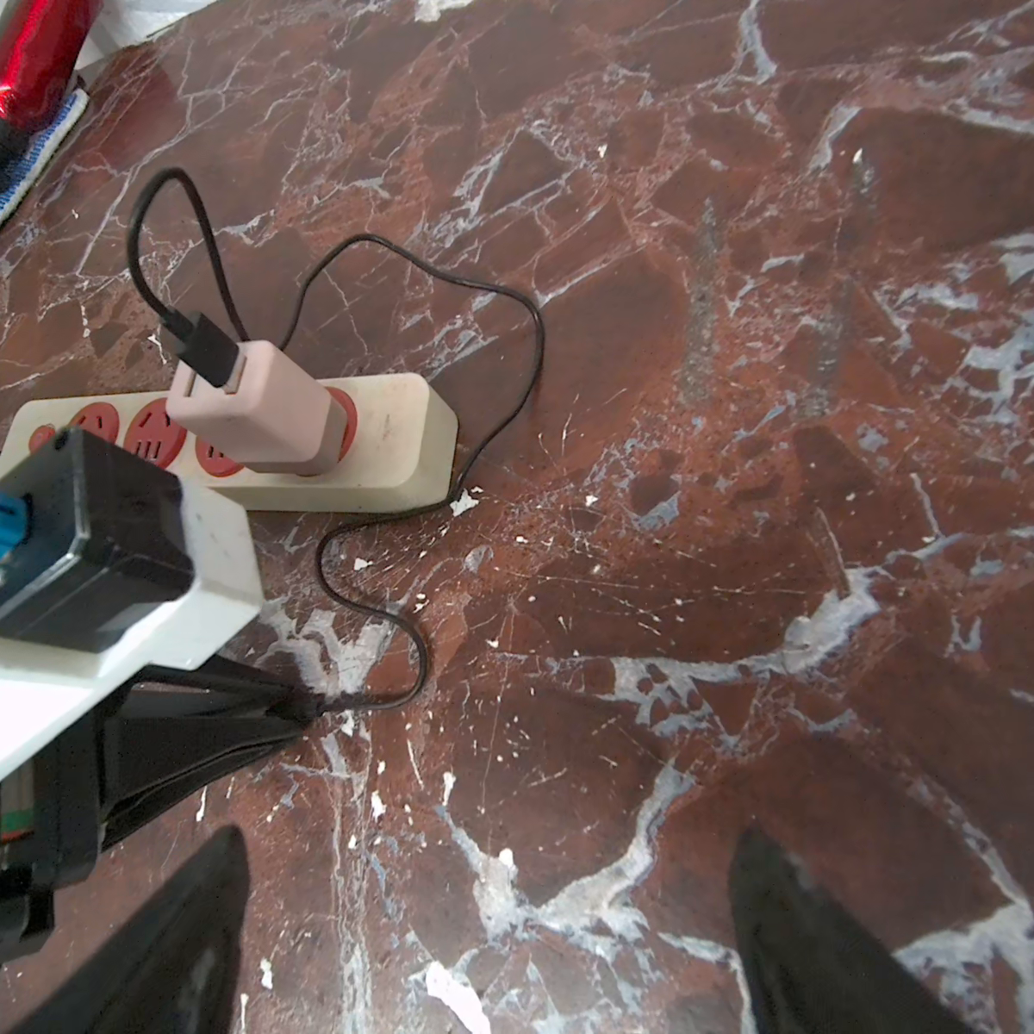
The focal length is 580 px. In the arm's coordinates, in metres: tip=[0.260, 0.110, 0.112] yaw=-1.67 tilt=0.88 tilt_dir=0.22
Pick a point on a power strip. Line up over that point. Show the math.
Power strip: pixel (391, 476)
Where the gripper would land: (603, 806)
Offset right in the image ≈ -0.068 m
Offset up in the image ≈ 0.105 m
Image right, in the arm's axes = (cos(yaw), sin(yaw)) = (cos(-1.67), sin(-1.67)) = (-0.099, -0.995)
Image up, in the arm's axes = (-sin(yaw), cos(yaw)) = (0.995, -0.099)
Move = offset right * image right + offset up * image up = -0.068 * (-0.099, -0.995) + 0.105 * (0.995, -0.099) = (0.111, 0.057) m
Target = tip + move = (0.260, 0.110) + (0.111, 0.057) = (0.371, 0.167) m
Distance to move = sqrt(0.111^2 + 0.057^2) = 0.125 m
Lined up already (within 0.02 m)? 0.125 >= 0.02, so no
